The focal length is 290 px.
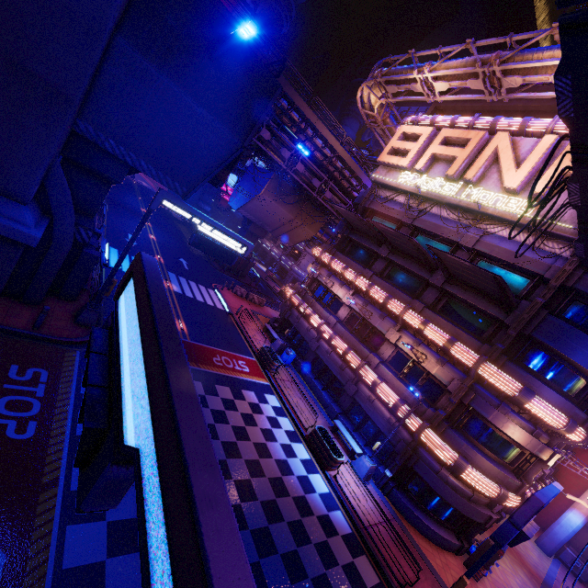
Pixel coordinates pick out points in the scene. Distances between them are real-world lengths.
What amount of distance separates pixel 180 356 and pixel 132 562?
833cm

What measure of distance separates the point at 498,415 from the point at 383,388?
5847 mm

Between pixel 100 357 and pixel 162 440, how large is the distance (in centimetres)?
210

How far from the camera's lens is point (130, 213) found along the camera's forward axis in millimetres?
35438

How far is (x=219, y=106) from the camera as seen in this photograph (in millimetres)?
10922

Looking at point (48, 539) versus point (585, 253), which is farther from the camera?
point (585, 253)

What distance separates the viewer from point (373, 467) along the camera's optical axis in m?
16.8

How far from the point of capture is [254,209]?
36.8 m

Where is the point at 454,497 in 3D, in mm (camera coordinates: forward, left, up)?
(15258, -8320, -10561)

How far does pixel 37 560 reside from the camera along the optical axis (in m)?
6.52

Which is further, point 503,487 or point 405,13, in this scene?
point 405,13

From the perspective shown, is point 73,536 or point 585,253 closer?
point 73,536

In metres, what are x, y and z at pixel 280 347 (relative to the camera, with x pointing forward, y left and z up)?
(25.19, 1.14, -4.60)

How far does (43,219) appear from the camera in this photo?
1109 centimetres

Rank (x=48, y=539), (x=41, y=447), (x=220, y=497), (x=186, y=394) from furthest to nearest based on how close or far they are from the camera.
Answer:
(x=41, y=447) → (x=48, y=539) → (x=186, y=394) → (x=220, y=497)

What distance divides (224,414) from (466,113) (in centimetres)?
3071

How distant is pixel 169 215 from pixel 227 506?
53814mm

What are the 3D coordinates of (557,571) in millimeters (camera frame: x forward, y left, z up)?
(22000, -19697, -20797)

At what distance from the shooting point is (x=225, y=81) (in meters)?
10.6

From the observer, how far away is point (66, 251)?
40.9 ft

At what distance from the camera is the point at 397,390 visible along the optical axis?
18.4m

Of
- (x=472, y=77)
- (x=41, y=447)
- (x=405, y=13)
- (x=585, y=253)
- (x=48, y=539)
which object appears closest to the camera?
(x=48, y=539)

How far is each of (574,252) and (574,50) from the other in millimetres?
11620
